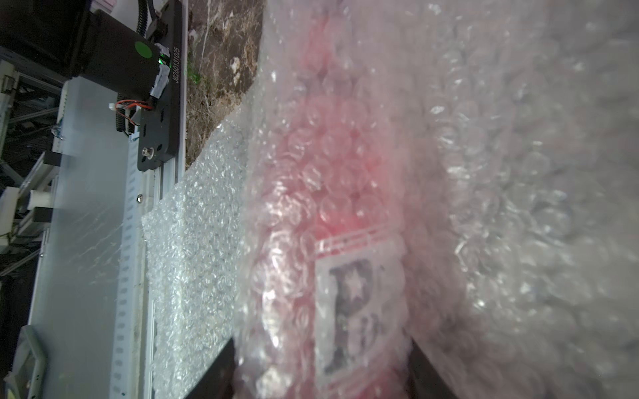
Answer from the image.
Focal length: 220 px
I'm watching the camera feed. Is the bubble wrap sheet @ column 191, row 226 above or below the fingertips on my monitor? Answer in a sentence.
In the image, the bubble wrap sheet @ column 191, row 226 is above the fingertips.
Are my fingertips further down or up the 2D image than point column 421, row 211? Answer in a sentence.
The fingertips are further down in the 2D image.
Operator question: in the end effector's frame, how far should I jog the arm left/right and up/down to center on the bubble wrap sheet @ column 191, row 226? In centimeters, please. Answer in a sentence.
Go 11.3 cm to the left and 2.0 cm down.
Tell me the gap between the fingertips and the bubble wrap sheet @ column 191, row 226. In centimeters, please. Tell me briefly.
Close to 15.5 cm.
